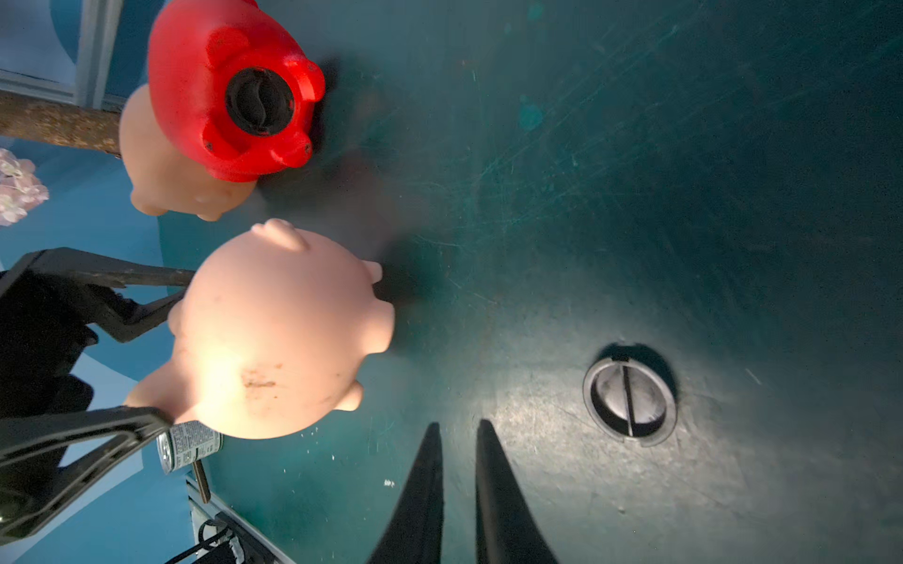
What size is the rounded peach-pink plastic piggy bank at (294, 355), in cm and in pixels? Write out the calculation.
Real size ≈ 10.7 cm
Opposite edges: (183, 299), (362, 390)
Apparent size = sqrt((362 - 183)^2 + (390 - 299)^2) = 201 px
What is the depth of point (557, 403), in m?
0.16
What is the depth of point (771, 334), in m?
0.11
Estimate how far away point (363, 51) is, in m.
0.23
